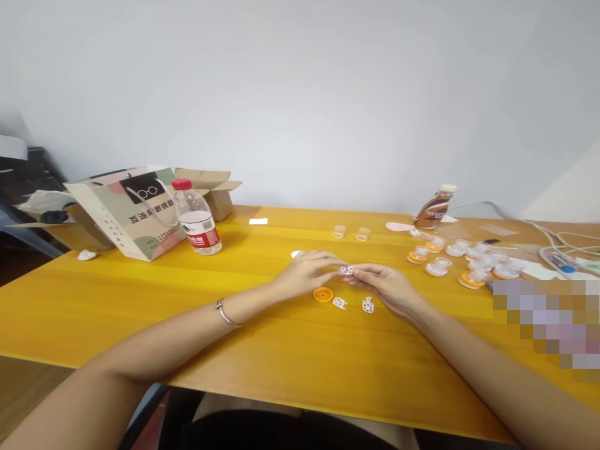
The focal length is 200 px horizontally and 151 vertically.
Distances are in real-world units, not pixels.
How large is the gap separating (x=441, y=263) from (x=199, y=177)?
0.716 m

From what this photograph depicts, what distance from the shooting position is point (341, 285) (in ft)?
1.249

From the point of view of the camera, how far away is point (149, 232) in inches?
15.96

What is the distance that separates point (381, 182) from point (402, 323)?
1151 mm

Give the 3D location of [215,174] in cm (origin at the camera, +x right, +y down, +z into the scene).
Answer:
(-27.5, -21.8, 62.3)

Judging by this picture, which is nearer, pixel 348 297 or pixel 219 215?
pixel 348 297

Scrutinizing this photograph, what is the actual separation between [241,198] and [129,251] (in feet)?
3.745

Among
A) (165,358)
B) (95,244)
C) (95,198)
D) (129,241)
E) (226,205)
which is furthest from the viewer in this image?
(226,205)

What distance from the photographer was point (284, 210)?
2.259 ft

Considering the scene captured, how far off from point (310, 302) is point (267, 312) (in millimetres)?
76

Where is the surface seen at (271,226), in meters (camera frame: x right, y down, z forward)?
(-0.086, 0.007, 0.583)

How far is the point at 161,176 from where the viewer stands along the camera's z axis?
1.332 ft

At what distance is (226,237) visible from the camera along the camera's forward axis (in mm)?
528

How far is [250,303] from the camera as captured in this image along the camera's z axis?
0.267 metres

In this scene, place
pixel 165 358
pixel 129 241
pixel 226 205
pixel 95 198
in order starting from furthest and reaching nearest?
pixel 226 205 → pixel 129 241 → pixel 95 198 → pixel 165 358

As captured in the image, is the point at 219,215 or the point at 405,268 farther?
the point at 219,215

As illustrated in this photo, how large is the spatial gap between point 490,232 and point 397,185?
0.773 meters

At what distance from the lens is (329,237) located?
54.2cm

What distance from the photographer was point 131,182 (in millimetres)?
344

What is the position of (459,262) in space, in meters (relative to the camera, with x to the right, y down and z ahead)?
(0.358, 0.114, 0.465)

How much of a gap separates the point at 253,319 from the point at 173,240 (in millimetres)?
323

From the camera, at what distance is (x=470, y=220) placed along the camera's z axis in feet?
2.131

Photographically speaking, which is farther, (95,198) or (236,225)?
(236,225)
